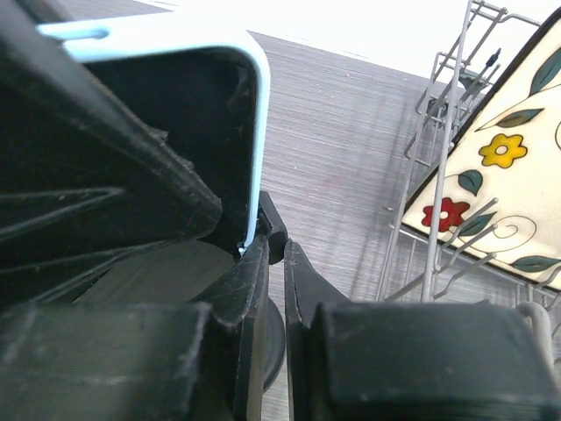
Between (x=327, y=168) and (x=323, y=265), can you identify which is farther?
(x=327, y=168)

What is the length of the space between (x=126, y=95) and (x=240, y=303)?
51mm

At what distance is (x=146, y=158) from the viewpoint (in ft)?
0.23

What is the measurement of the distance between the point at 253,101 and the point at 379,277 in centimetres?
33.0

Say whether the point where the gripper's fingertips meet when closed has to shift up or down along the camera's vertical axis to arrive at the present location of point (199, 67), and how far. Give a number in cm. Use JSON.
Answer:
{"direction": "up", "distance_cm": 4.8}

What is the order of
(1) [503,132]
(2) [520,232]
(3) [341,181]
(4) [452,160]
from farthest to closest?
(3) [341,181], (2) [520,232], (4) [452,160], (1) [503,132]

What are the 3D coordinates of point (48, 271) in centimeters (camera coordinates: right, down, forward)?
(-5.1, 1.3, 7.5)

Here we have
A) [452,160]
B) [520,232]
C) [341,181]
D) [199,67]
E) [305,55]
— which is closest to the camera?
[199,67]

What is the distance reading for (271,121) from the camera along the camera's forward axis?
478 millimetres

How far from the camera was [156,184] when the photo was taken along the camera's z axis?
0.08 metres

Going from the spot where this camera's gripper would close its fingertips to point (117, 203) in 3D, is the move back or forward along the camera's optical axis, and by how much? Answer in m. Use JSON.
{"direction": "back", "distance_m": 0.076}

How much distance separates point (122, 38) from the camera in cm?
6.0

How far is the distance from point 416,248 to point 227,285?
352 mm

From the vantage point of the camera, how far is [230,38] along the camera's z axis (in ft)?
0.22

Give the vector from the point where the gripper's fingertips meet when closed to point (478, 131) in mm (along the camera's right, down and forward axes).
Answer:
(155, -79, 115)

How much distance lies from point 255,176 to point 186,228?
2.7 cm

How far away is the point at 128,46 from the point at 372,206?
391 mm

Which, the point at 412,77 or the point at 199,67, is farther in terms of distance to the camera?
the point at 412,77

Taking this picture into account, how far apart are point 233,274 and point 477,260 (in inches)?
12.94

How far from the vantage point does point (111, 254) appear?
0.277 ft

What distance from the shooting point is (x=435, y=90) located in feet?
1.83

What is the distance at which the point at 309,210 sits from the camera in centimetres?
40.9

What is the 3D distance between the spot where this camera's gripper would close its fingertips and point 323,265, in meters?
0.23

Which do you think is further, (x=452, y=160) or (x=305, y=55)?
(x=305, y=55)

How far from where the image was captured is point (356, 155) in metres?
0.47

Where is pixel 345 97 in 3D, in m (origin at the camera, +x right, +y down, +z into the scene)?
(0.098, -0.173, 0.527)

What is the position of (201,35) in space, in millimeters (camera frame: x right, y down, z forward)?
(-15, -34, 65)
